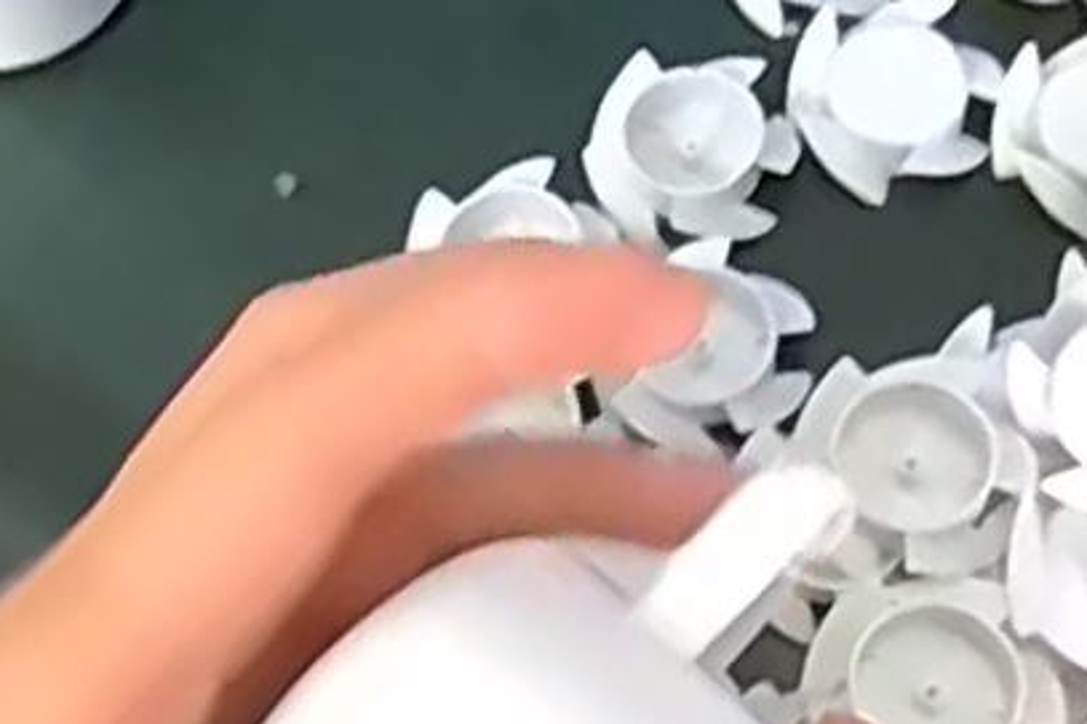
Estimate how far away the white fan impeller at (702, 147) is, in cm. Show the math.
Endpoints: (581, 153), (798, 153)
Actual size ~ 4.3 cm
Apparent size = 798 - 581 = 217 px
Focal length ~ 1660 px
Distance = focal length * actual size / apparent size = 1660 * 4.3 / 217 = 32.9 cm
